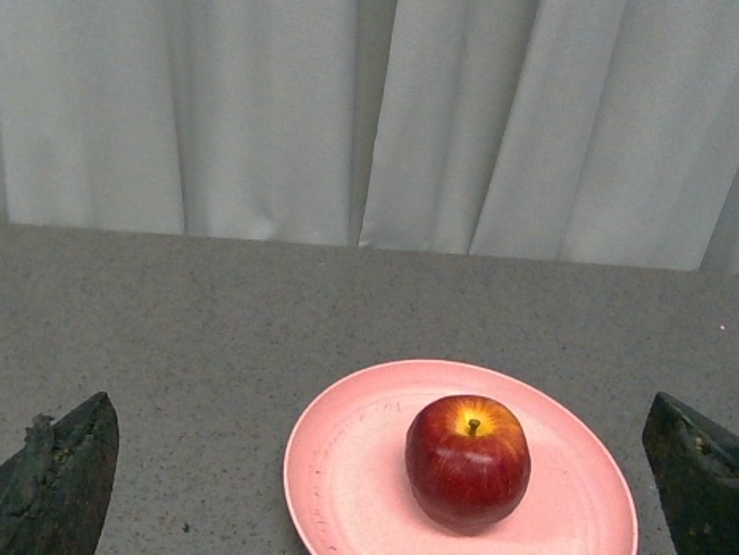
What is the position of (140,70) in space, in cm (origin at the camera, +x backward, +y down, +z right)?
(-61.1, -20.4, -22.6)

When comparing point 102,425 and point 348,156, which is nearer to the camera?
point 102,425

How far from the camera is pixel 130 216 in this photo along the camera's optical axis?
0.701 m

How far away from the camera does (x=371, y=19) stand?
0.612 m

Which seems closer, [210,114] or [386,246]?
[210,114]

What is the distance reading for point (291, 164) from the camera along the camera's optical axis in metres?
0.672

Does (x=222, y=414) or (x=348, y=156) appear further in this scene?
(x=348, y=156)

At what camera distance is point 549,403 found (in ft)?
1.605

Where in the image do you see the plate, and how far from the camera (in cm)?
(351, 519), 40.1 cm

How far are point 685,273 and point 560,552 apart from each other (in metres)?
0.467

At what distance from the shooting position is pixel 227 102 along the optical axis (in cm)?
64.0

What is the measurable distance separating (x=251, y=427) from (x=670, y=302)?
0.475 metres

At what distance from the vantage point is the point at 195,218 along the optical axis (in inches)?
28.22

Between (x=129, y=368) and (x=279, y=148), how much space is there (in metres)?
0.281

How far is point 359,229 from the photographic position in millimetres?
725

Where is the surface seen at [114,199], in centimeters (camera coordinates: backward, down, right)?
(-68.8, -8.8, -28.4)

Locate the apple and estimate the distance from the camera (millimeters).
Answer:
[468, 462], 370 millimeters

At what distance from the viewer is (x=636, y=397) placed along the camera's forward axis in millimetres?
554

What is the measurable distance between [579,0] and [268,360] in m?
0.421
